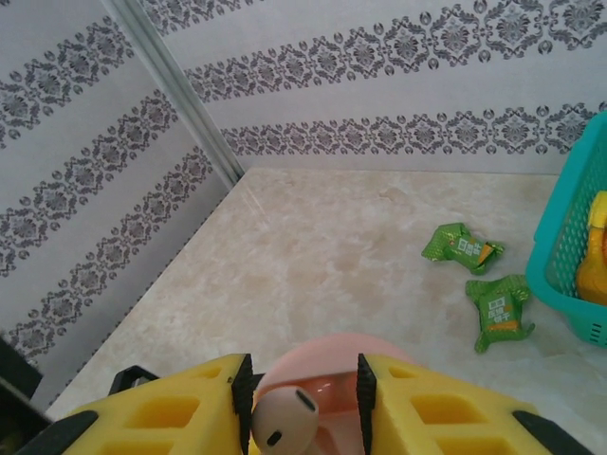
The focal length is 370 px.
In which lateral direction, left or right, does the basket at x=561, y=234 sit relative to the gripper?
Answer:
Right.
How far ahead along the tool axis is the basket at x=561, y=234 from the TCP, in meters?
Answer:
0.223 meters.
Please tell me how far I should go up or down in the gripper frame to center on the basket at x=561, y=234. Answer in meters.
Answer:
Down: 0.072 meters.
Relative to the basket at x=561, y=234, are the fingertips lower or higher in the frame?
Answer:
Lower.
